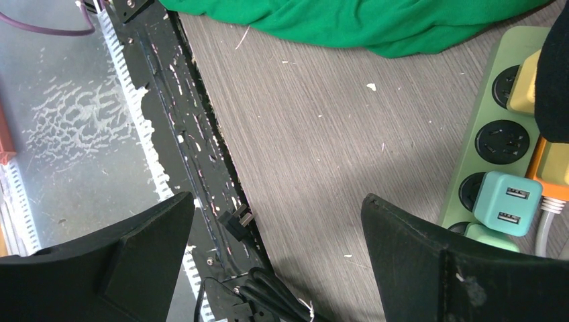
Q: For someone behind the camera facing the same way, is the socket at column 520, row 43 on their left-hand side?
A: No
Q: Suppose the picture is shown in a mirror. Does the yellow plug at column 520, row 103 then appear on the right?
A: No
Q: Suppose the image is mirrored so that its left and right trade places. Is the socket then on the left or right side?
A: Left
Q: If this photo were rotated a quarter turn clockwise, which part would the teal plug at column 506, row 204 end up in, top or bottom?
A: Bottom
